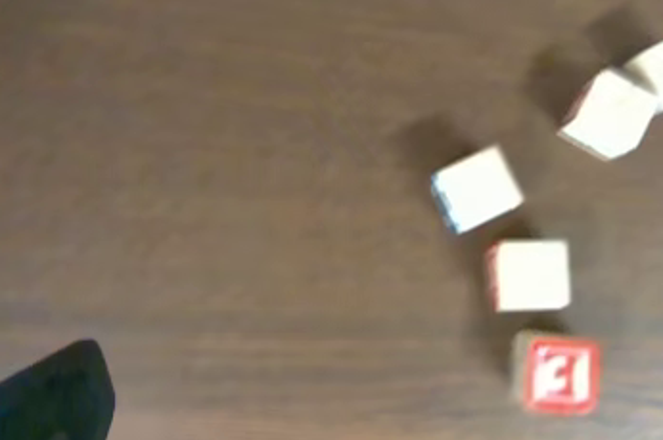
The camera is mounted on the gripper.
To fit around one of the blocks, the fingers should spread 4 cm.
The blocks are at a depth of 28 cm.
